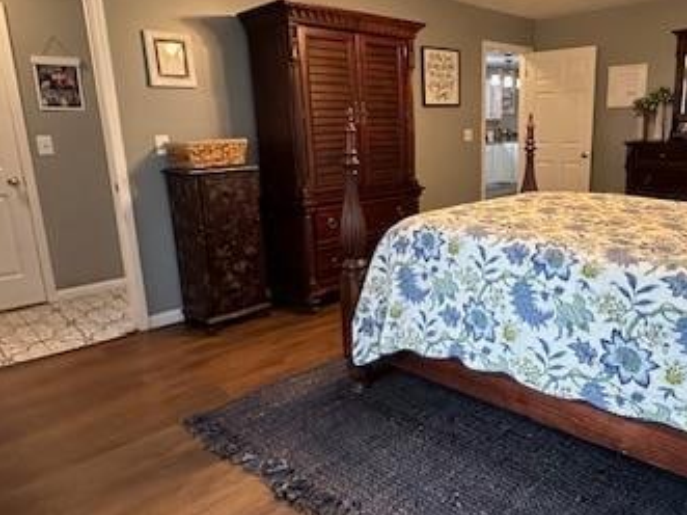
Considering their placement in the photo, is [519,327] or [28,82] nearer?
[519,327]

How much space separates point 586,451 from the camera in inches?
75.1

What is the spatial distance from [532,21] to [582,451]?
498 cm

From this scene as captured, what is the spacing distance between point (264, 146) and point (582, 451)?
2.78m

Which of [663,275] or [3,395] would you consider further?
[3,395]

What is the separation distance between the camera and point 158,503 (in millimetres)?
1943

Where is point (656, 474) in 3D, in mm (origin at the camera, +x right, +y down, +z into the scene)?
(1096, 755, 1740)

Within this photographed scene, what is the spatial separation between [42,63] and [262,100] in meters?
1.71

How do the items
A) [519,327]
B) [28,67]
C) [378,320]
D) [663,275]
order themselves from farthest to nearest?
[28,67], [378,320], [519,327], [663,275]

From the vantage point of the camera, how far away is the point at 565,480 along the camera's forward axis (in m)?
1.77

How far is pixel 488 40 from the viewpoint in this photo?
5162 mm

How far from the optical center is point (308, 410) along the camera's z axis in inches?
95.0

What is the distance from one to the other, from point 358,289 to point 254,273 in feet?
4.21

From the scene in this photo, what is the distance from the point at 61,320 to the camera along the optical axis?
4.01 metres

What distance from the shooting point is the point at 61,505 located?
200 centimetres

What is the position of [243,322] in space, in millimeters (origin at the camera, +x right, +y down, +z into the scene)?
(-600, 419, 3640)

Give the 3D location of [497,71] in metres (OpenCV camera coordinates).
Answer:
(2.11, -2.50, 6.99)

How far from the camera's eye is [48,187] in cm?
439

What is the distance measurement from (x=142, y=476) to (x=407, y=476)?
0.97 metres

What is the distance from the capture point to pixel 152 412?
2.56 meters

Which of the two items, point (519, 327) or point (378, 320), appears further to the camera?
point (378, 320)

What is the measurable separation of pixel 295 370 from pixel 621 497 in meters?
1.65

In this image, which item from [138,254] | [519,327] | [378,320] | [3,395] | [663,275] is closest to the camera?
[663,275]
